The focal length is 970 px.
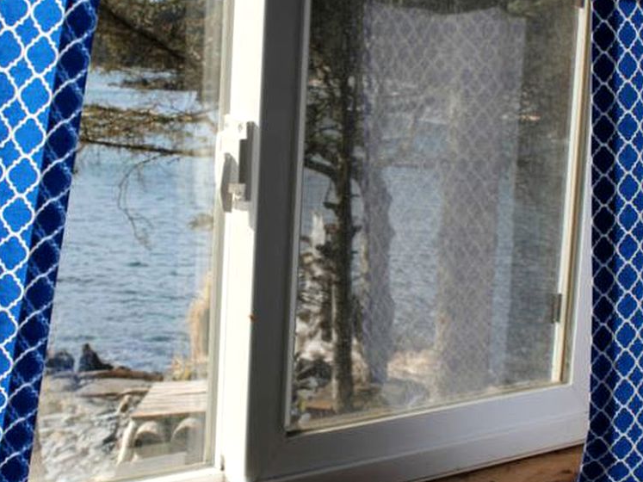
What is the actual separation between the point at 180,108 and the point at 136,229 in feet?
0.61

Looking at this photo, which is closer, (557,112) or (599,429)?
(599,429)

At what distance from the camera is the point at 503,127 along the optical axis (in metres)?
1.72

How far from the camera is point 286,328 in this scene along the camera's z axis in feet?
4.84

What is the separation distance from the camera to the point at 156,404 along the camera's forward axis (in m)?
1.41

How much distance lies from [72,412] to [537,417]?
0.91 m

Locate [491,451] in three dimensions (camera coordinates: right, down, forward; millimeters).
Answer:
(304, 376, 1761)

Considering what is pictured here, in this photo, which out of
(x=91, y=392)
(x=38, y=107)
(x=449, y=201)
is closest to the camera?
(x=38, y=107)

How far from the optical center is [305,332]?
1.52 m

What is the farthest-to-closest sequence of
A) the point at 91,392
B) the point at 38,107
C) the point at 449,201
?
1. the point at 449,201
2. the point at 91,392
3. the point at 38,107

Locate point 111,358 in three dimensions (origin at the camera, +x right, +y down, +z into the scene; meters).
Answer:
(-0.30, 0.16, 1.35)

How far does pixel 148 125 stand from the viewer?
4.46 ft

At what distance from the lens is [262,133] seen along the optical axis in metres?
1.41

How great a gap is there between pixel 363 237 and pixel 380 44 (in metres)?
0.31

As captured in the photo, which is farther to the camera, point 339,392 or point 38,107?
point 339,392

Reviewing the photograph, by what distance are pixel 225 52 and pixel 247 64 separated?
1.7 inches

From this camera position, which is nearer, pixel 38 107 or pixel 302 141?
pixel 38 107

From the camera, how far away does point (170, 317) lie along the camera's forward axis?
1.41 m

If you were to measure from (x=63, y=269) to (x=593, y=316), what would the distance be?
0.78m

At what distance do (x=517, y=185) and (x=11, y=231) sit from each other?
1020 mm

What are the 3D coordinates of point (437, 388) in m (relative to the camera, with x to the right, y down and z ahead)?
(0.20, 0.26, 1.70)

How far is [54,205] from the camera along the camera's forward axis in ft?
3.38

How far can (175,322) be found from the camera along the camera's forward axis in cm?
142
